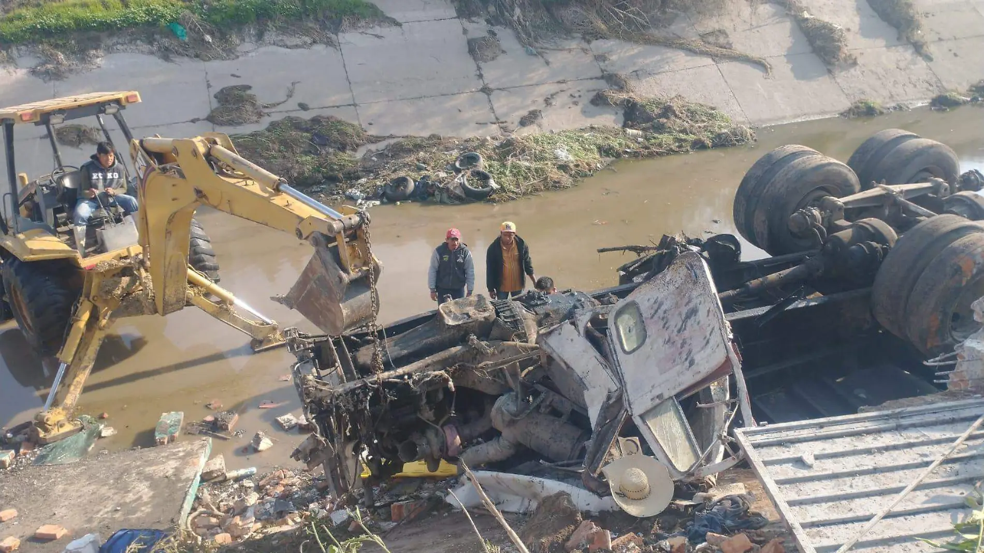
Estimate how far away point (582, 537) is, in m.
4.715
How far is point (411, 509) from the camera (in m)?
6.078
